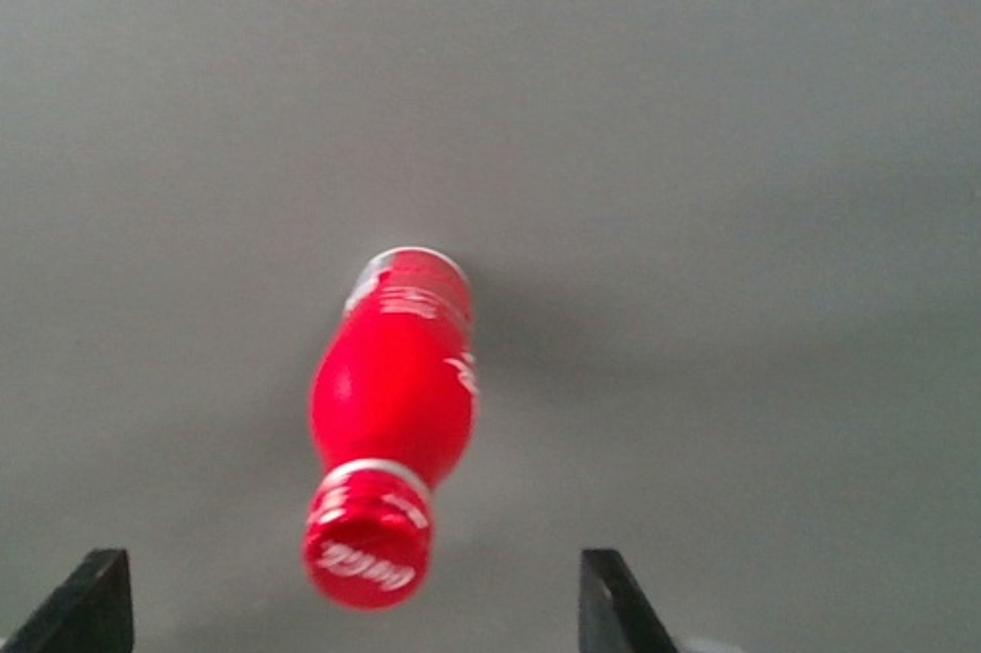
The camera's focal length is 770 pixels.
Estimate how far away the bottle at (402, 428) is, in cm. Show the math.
Real size ≈ 4.4 cm
Endpoints: (311, 424), (471, 432)
Apparent size = √((471 - 311)² + (432 - 424)²) = 160 px
Depth = focal length × real size / apparent size = 770 × 4.4 / 160 = 21.2 cm
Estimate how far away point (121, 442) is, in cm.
36.4
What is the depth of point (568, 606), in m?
0.378
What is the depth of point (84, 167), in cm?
32.6
